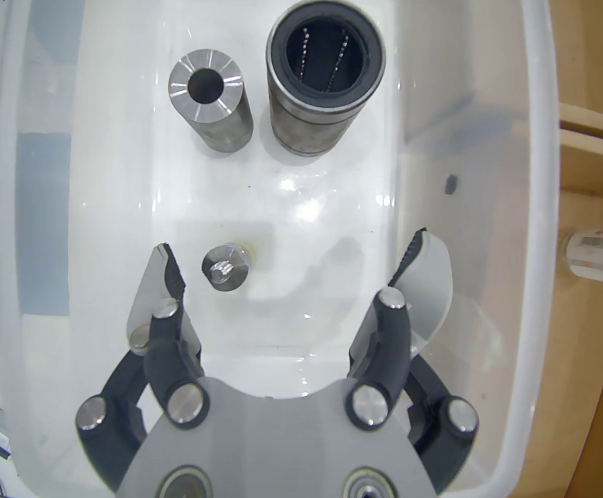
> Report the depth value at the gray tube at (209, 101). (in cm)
approx. 12.1cm
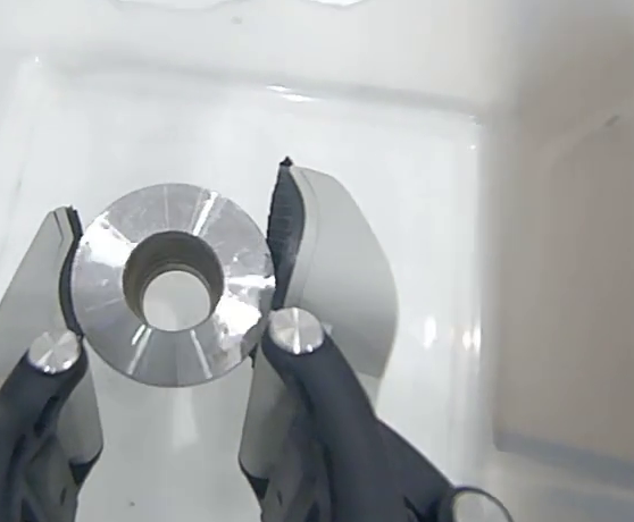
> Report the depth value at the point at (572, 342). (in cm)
approx. 15.9cm
